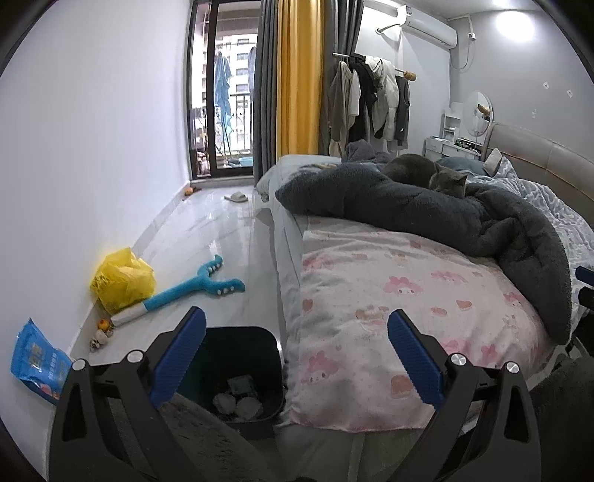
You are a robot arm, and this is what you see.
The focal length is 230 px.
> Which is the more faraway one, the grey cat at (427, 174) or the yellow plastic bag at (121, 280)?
the yellow plastic bag
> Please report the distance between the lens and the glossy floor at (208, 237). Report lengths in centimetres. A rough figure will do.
135 centimeters
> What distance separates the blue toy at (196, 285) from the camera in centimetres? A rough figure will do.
93 centimeters
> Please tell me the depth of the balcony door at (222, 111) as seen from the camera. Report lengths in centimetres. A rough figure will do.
267 centimeters
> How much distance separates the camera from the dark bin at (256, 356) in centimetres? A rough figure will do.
51 centimeters
